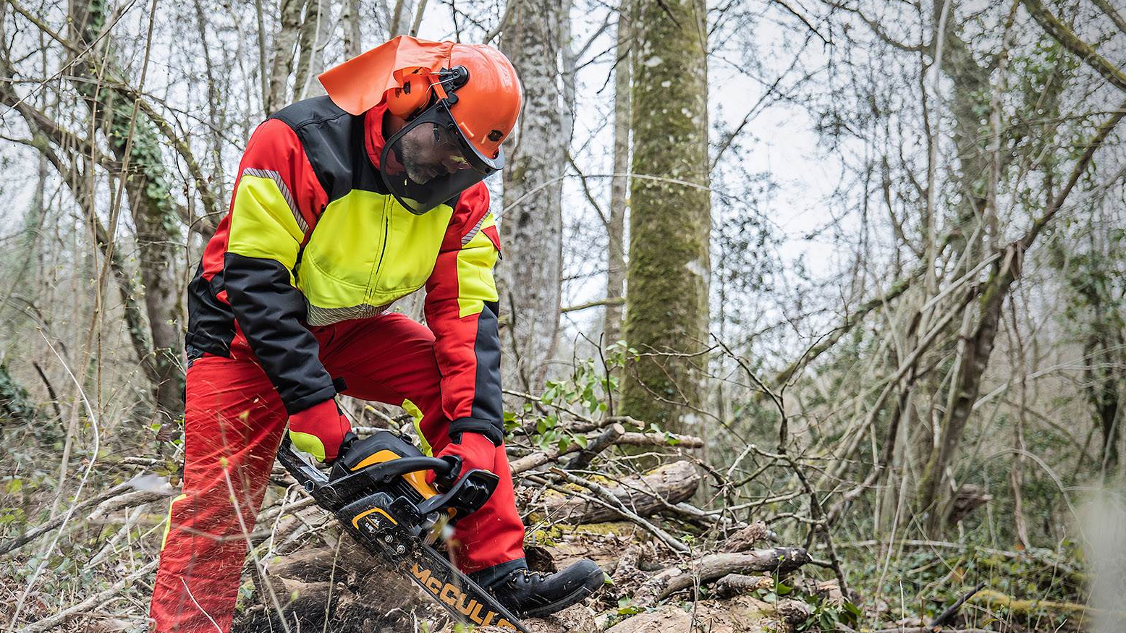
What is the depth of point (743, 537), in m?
3.94
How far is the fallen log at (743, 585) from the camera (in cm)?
349.4
